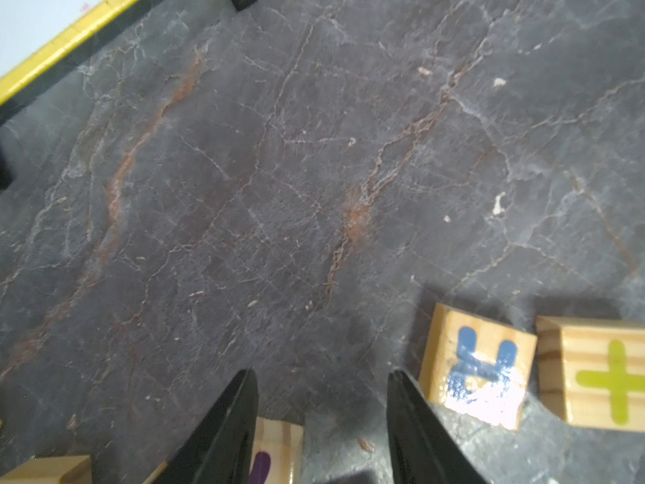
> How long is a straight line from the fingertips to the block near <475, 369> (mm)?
approx 53 mm
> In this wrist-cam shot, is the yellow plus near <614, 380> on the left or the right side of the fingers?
Looks like right.
